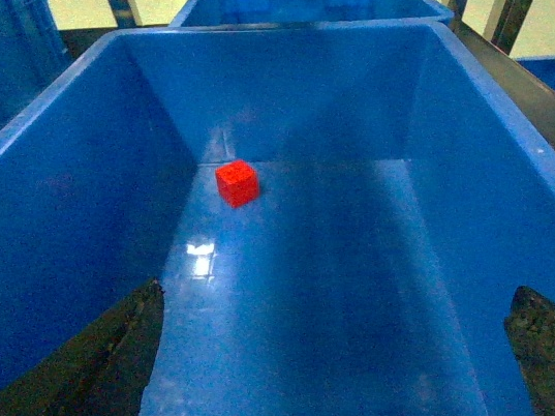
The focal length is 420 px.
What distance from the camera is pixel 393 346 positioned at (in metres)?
0.333

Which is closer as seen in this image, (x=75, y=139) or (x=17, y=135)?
(x=17, y=135)

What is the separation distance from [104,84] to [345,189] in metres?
0.278

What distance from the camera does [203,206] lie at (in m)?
0.479

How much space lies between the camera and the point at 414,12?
0.567 m

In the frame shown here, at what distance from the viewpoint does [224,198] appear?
1.581 feet

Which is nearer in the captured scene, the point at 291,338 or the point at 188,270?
the point at 291,338

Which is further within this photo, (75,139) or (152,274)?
(152,274)

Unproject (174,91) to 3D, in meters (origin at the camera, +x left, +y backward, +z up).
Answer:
(0.119, -0.485, 0.135)

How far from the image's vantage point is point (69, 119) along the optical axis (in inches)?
13.55

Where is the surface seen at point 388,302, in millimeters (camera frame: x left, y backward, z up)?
(-99, -366, -85)

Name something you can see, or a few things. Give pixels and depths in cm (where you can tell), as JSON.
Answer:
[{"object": "blue crate", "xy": [53, 183]}, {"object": "magnetic block", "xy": [236, 181], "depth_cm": 45.5}]

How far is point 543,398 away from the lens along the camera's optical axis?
0.278 feet

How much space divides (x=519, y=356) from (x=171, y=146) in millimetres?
473

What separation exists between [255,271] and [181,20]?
1.095 feet

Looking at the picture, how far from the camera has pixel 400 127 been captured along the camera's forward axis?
1.625 feet

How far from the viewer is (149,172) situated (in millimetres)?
476

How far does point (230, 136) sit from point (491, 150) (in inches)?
12.49
